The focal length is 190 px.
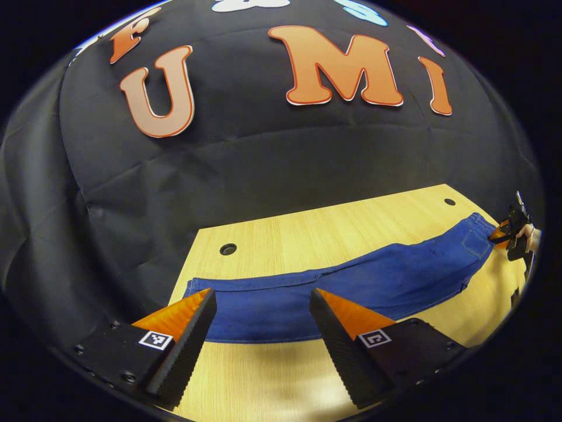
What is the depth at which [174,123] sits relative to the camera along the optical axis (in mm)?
408

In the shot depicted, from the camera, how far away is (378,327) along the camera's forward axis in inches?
3.08

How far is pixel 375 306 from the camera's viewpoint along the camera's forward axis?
0.948 feet

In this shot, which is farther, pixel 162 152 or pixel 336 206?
pixel 336 206

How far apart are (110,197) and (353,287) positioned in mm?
795

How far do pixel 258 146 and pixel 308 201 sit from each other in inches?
10.75

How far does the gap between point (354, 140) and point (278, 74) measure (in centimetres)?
30.7

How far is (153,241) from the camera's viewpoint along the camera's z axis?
0.601 meters

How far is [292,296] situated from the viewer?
0.370m

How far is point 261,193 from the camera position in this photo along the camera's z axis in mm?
603

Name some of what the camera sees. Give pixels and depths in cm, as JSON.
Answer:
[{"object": "wooden table", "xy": [308, 228], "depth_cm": 60.2}]

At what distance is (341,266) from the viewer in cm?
42.1

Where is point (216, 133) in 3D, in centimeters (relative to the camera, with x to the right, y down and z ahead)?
(-17.3, -24.6, 45.6)

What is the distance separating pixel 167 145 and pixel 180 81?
228 millimetres

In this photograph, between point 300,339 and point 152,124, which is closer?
point 300,339

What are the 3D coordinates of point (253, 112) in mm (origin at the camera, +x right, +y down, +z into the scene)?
(-64, -294, 428)

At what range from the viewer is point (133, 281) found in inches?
21.24

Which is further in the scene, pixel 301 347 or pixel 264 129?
pixel 264 129
